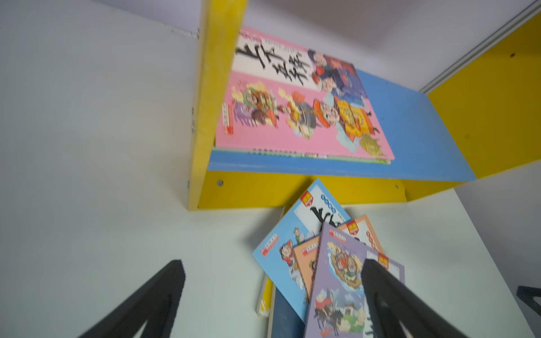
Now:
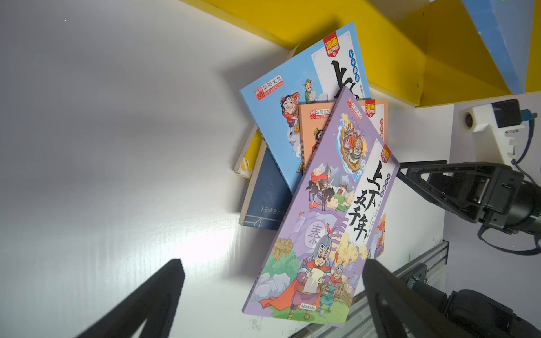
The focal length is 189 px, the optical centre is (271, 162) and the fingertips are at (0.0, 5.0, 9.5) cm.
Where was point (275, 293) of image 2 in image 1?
out of view
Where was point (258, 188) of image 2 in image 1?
[275, 325]
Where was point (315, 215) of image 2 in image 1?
out of view
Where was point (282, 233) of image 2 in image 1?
out of view
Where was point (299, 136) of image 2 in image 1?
[299, 271]
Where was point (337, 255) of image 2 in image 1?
out of view
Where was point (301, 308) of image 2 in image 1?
out of view
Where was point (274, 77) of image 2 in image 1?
[271, 236]
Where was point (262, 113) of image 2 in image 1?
[268, 264]
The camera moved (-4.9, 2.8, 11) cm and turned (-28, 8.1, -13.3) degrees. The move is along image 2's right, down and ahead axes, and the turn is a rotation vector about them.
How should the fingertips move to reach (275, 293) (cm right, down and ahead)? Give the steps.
Match in image 1: out of view, so can't triangulate
Estimated depth ≈ 18.6 cm
Right of the camera ≈ 0.4 cm
Down from the camera ≈ 12.1 cm
Offset = (right, down, depth) - fingertips = (0.4, 12.1, 18.6) - (0.0, 5.0, 9.5) = (0.4, 7.1, 9.1) cm
Between the fingers? no
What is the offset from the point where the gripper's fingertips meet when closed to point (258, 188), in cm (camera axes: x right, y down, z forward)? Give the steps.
Match in image 1: (275, 325)
Lens distortion: small
Corrected for the turn = (275, 325) rotated by (28, -8.1, 13.3) degrees = (230, 201)
Shift in x = 230 - 258 = -28 px
Pixels from centre = 230 - 271 = -41 px
Depth = (focal length * move right - pixels from centre * move ahead) / shift = (189 * (-4.9) - (-41) * 11) / (-28) = (-926.1 - (-451)) / (-28) = -475.1 / (-28) = 17.0 cm
Right of the camera = (x - centre x) * depth / focal length = (258 - 271) * 17.0 / 189 = -1.2 cm
Down from the camera = (y - centre y) * depth / focal length = (188 - 162) * 17.0 / 189 = 2.3 cm
Offset = (right, down, depth) - fingertips = (-1.2, 2.3, 17.0) - (0.0, 5.0, 9.5) = (-1.2, -2.7, 7.5) cm
Between the fingers? no
